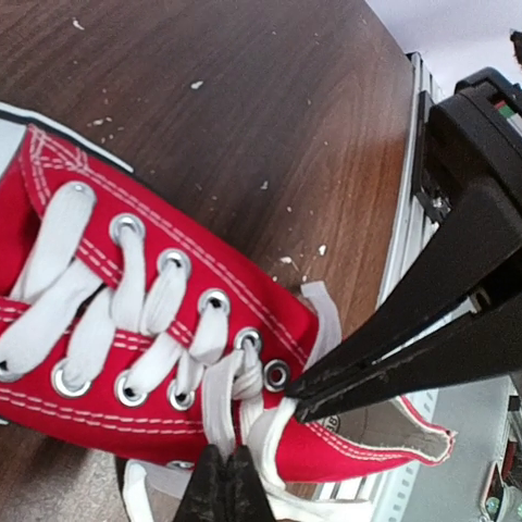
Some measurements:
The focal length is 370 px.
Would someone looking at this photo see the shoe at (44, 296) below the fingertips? no
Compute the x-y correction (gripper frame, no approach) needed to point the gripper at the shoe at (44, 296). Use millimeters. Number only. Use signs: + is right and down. -43, -49
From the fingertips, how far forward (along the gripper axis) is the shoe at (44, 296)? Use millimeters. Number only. 6
